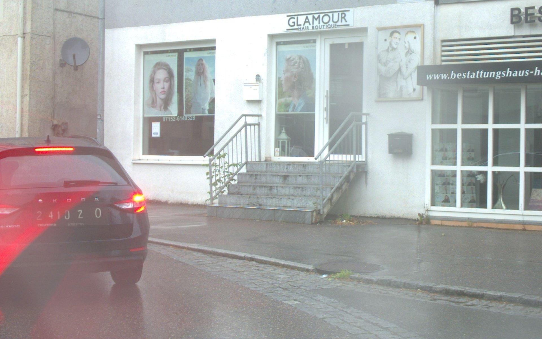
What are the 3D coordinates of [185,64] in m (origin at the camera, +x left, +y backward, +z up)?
(1.71, -19.73, 2.06)

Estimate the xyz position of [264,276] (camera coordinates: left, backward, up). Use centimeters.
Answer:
(5, -1052, -119)

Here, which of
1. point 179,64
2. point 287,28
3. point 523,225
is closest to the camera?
point 523,225

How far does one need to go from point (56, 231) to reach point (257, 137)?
10.1 meters

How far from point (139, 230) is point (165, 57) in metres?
11.7

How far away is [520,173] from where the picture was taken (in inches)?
590

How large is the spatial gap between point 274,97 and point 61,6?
7.24m

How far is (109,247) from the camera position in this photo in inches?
334

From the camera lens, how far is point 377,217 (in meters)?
16.8

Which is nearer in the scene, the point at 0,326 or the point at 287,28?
the point at 0,326

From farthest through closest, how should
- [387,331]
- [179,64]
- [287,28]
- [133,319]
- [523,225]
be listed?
[179,64]
[287,28]
[523,225]
[133,319]
[387,331]

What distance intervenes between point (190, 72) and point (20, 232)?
14686 millimetres

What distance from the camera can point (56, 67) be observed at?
2254cm

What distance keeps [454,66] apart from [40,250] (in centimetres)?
955

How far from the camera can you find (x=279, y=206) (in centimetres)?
1624

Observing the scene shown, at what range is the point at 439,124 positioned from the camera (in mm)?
15780

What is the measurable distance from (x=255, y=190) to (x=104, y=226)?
843 centimetres

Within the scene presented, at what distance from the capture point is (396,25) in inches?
652

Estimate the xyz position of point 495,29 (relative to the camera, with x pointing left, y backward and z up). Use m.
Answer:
(-3.65, -15.63, 2.19)

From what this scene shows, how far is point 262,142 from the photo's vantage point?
18204mm

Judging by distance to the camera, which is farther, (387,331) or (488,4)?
(488,4)

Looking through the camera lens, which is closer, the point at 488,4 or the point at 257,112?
the point at 488,4

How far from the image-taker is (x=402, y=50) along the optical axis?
1646cm
